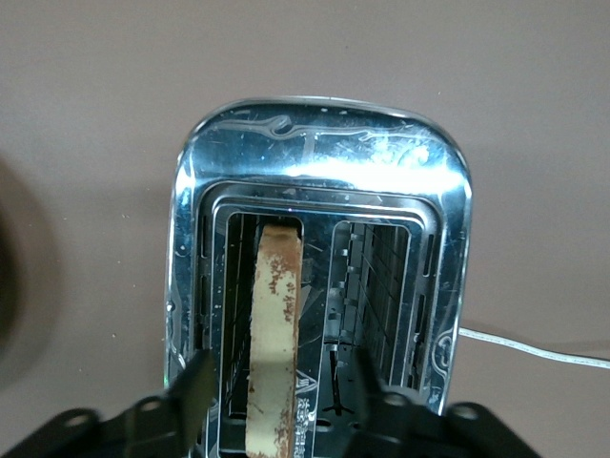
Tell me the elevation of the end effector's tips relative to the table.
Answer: I'd estimate 8.1 inches.
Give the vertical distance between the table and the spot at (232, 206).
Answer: Its height is 7.2 inches.
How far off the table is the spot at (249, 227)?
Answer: It's 6.4 inches up.
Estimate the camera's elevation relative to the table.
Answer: The camera is at 14.1 inches.
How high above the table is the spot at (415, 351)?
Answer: It's 6.9 inches up.
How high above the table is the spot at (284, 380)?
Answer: Its height is 8.8 inches.
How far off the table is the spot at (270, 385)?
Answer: It's 8.8 inches up.
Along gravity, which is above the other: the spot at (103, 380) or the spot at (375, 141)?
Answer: The spot at (375, 141) is higher.
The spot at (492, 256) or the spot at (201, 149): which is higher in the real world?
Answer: The spot at (201, 149) is higher.
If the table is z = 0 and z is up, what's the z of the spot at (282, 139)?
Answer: Its height is 7.2 inches.
